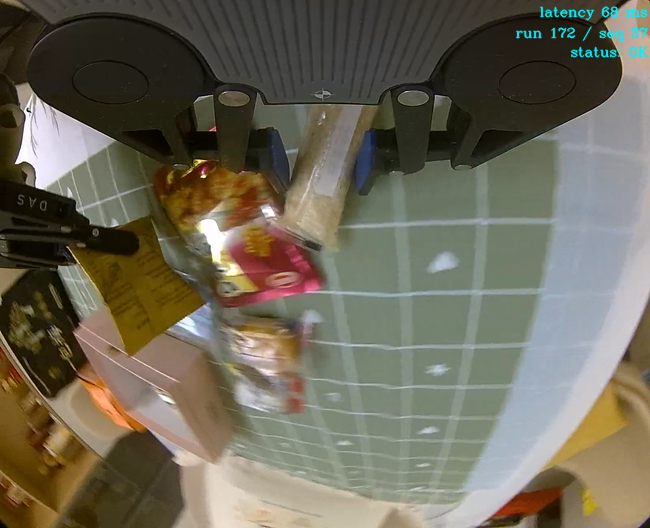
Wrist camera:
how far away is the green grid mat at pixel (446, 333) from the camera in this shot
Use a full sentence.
The z-distance from the camera to the green grid mat at pixel (446, 333) is 19.8 centimeters.
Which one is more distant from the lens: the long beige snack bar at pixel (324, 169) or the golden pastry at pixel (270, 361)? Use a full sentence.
Between the long beige snack bar at pixel (324, 169) and the golden pastry at pixel (270, 361), the one lying at greater depth is the golden pastry.
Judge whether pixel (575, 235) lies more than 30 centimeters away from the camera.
no
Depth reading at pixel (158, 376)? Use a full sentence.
Seen from the camera, pixel (158, 376) lies at a depth of 26.2 centimeters.
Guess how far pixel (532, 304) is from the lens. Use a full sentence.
Along the camera's viewing axis, pixel (532, 304) is 16.7 centimeters out.
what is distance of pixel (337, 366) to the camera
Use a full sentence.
The z-distance from the camera to pixel (337, 366) is 24.8 centimeters.
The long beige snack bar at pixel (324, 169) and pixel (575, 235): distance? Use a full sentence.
From the long beige snack bar at pixel (324, 169) to pixel (575, 235) it is 15.3 centimeters.
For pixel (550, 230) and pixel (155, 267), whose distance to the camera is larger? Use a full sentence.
Of pixel (550, 230) and pixel (155, 267), the one sitting further away is pixel (155, 267).
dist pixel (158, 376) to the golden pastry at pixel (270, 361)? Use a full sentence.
In the real scene, pixel (158, 376) and the golden pastry at pixel (270, 361) are separated by 12.9 centimeters, point to point.
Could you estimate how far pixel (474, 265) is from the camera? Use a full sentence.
The distance from the camera to pixel (474, 265) is 16.8 centimeters.
